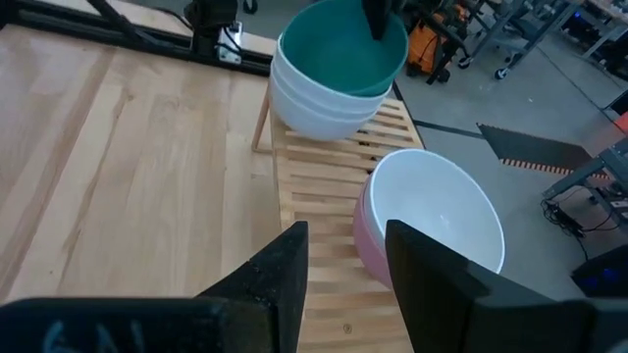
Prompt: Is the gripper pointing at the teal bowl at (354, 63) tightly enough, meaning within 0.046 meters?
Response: No.

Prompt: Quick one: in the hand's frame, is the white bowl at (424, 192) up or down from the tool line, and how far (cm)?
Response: Down by 8.5 centimeters.

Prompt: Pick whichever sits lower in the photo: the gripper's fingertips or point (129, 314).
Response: Point (129, 314).

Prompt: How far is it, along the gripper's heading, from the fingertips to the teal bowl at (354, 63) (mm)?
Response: 374 millimeters.

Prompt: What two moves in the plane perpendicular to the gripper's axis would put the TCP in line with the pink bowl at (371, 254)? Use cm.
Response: Right by 4.0 centimeters / down by 11.2 centimeters.

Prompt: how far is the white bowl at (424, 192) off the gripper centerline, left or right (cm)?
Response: Right by 11.2 centimeters.

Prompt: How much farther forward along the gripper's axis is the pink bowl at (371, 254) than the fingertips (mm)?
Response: 153 millimeters.

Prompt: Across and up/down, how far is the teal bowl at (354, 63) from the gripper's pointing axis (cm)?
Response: Right by 4.3 centimeters / up by 5.1 centimeters.

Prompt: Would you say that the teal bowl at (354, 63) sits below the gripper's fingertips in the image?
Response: No.

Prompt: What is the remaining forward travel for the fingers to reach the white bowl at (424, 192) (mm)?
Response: 234 millimeters.

